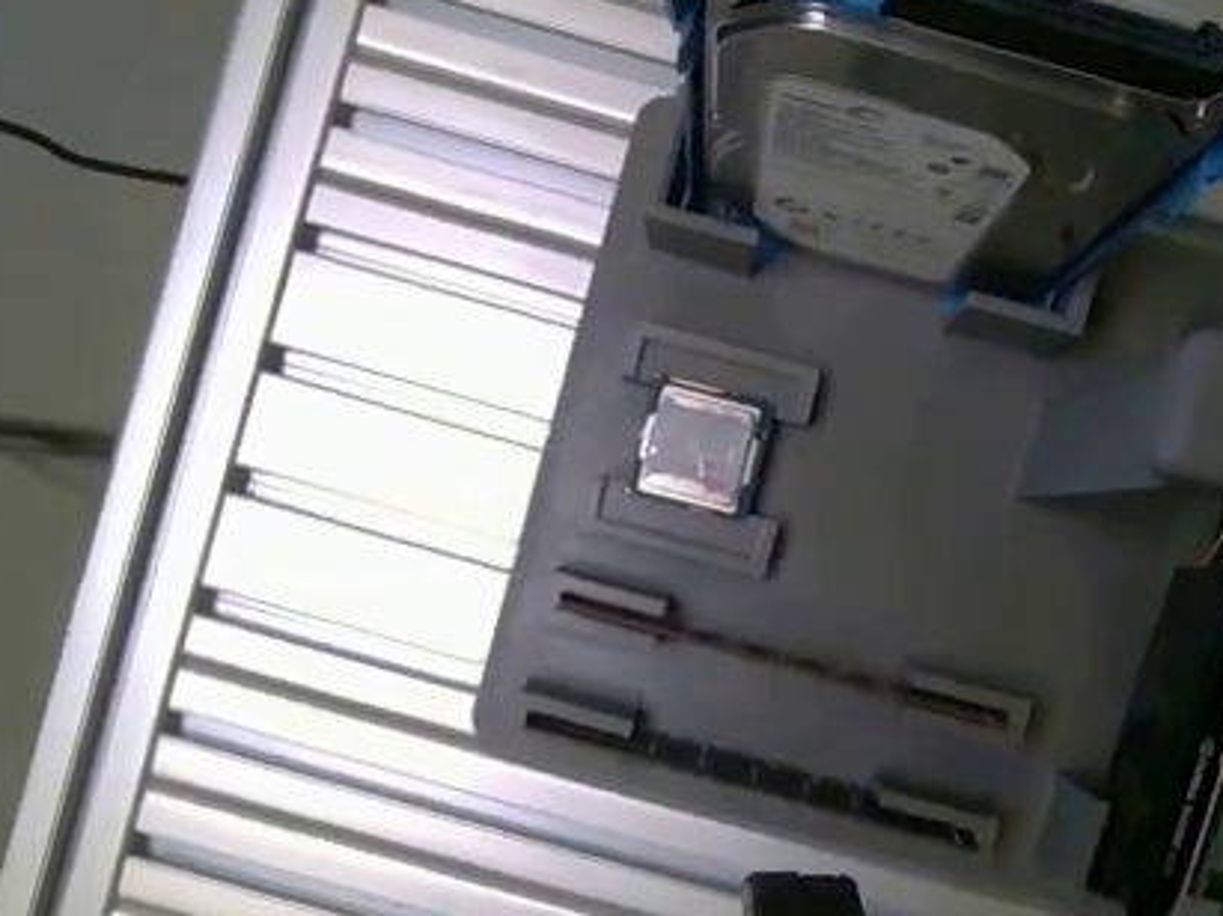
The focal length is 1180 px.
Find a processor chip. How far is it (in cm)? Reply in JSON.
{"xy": [700, 444], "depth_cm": 34.6}
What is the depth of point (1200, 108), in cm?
21.2
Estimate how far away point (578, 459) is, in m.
0.356
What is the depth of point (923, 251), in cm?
32.2
